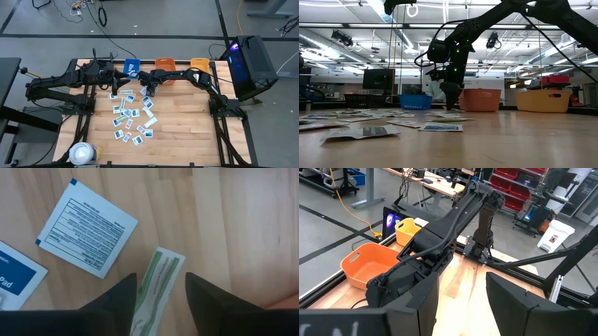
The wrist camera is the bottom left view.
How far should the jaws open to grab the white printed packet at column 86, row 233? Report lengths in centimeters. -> Approx. 5.1cm.
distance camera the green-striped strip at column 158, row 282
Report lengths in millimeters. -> Approx. 112mm.
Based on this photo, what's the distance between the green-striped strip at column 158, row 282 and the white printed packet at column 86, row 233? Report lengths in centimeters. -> Approx. 6.1cm.
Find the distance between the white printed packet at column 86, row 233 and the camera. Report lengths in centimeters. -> Approx. 10.3cm.
